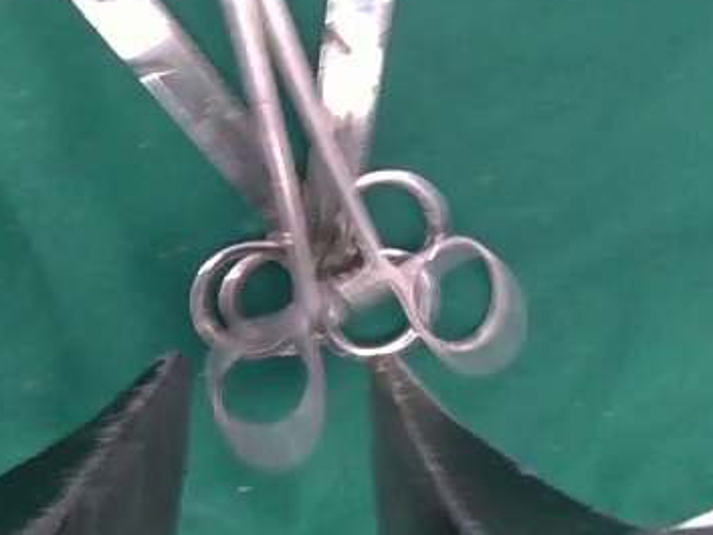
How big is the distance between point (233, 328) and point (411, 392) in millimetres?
64

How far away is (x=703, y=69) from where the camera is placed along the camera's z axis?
0.17 meters

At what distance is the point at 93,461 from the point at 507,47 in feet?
0.38

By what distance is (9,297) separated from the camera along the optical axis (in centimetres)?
16.1

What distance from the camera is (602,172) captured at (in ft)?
0.59

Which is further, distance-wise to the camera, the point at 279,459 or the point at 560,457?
the point at 560,457

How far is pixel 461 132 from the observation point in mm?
168

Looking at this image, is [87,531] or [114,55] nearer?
[87,531]

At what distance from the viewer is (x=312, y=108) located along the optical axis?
0.507 ft

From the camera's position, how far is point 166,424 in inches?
4.68

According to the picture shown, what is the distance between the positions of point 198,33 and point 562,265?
99 millimetres

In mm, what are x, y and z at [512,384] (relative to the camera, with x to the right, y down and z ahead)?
(39, 29, 199)

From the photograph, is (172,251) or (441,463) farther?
(172,251)

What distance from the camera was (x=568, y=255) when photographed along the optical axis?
0.19 meters

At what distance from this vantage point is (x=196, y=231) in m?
0.16

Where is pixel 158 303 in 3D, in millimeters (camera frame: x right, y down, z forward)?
(-43, 8, 169)

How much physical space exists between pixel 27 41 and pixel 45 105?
0.01m
